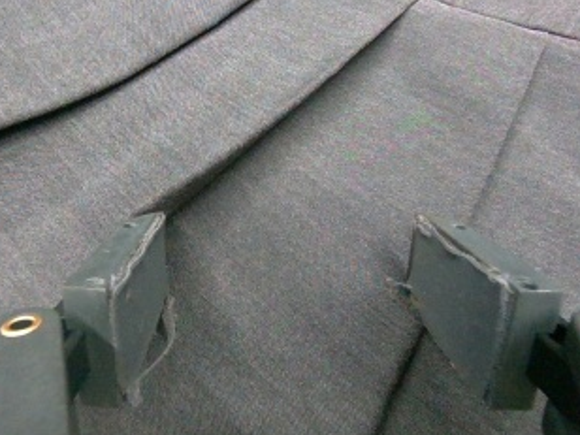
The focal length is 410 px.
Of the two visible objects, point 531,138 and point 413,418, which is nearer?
point 413,418

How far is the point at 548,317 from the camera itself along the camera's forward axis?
0.064 metres

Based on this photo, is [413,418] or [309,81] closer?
[413,418]

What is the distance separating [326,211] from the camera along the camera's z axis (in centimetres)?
12.1

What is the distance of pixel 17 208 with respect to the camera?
4.37 inches

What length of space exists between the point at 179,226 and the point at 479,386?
8.0 centimetres

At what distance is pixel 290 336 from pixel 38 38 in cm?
14.1

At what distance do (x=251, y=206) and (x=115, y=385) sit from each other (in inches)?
2.69

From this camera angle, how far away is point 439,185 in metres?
0.131

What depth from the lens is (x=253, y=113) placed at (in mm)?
137

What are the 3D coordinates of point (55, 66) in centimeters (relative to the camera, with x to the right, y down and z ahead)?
(-8.3, -5.4, 13.7)

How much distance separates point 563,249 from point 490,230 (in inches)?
1.04

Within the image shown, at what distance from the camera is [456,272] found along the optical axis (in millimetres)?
77

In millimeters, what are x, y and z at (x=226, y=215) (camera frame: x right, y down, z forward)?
(-18, -1, 118)

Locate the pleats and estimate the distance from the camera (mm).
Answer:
(249, 159), 129 mm

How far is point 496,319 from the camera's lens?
66mm

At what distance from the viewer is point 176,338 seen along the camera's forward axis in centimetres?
9.0
